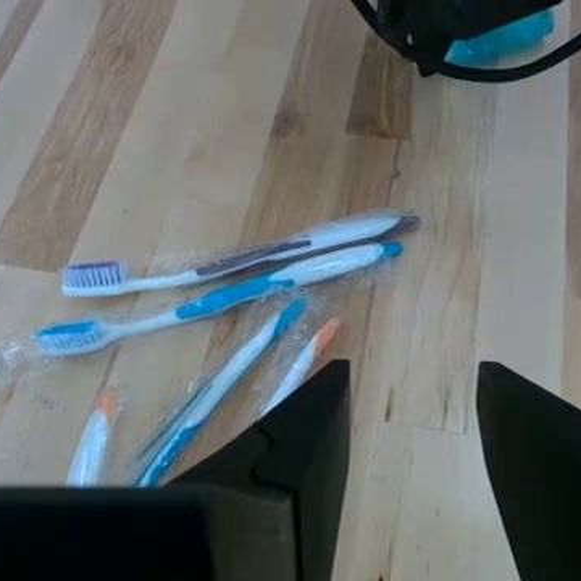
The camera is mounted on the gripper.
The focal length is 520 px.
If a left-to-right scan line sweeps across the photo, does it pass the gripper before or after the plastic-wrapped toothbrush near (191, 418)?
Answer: after
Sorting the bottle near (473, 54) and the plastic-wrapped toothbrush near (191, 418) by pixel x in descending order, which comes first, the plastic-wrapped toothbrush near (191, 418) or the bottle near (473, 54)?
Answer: the bottle
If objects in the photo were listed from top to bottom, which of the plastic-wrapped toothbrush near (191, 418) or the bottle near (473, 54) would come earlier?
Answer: the bottle
